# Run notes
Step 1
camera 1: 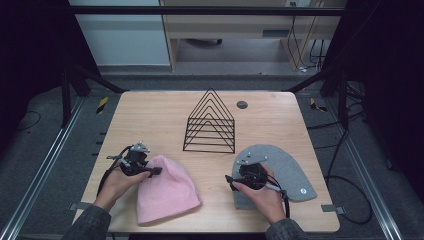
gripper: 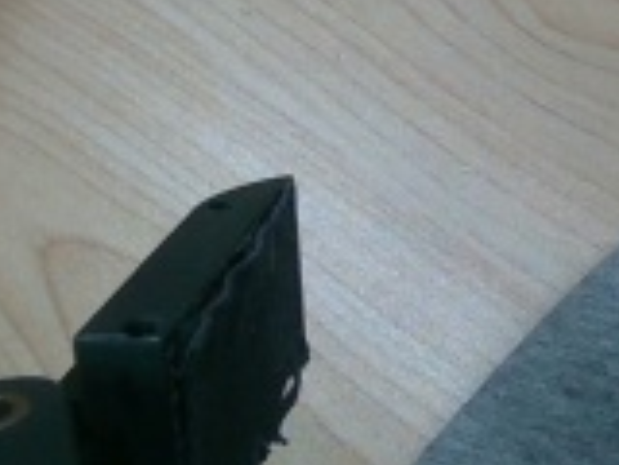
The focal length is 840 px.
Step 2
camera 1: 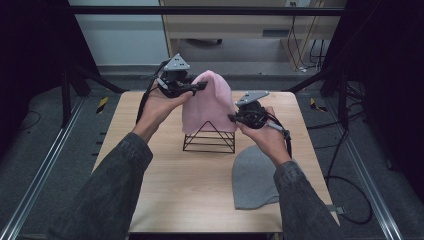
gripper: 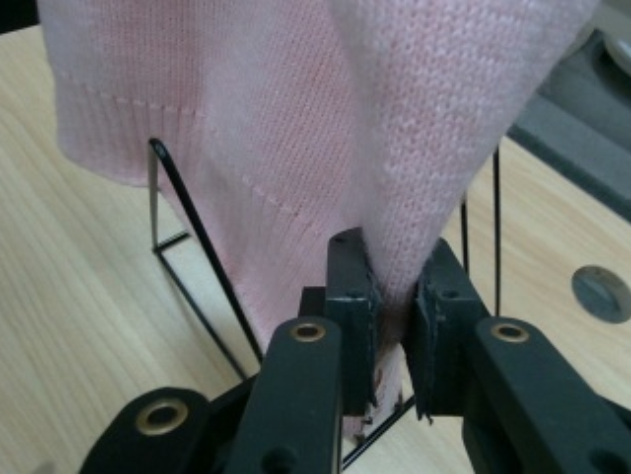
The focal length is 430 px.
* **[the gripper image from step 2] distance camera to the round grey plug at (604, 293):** 31cm
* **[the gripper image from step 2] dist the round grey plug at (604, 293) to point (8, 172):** 47cm
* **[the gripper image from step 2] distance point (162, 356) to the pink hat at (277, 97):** 21cm
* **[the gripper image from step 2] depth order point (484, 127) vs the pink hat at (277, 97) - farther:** the pink hat at (277, 97)
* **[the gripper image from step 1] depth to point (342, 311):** 15cm
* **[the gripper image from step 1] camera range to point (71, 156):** 17cm
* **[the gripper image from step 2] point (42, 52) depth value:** 43cm
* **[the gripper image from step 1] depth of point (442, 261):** 15cm
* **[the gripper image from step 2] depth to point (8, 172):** 35cm
